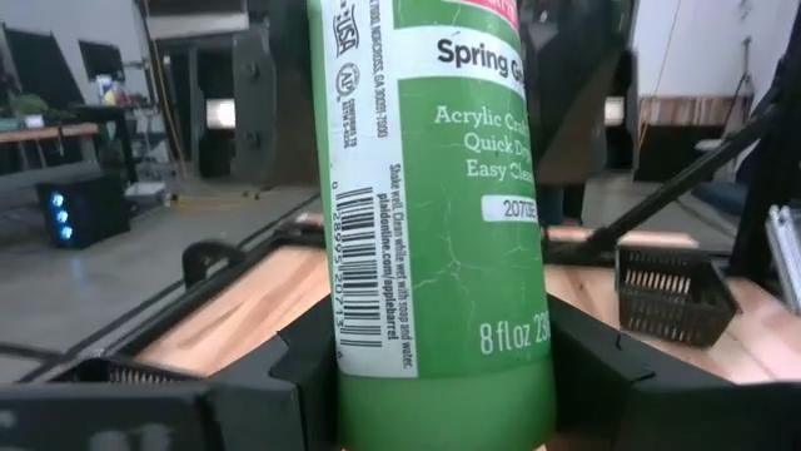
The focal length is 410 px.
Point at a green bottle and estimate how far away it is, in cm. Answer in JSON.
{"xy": [432, 229], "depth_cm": 6.6}
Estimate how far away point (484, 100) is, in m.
0.069
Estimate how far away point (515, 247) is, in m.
0.070
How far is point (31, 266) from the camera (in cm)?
256.9
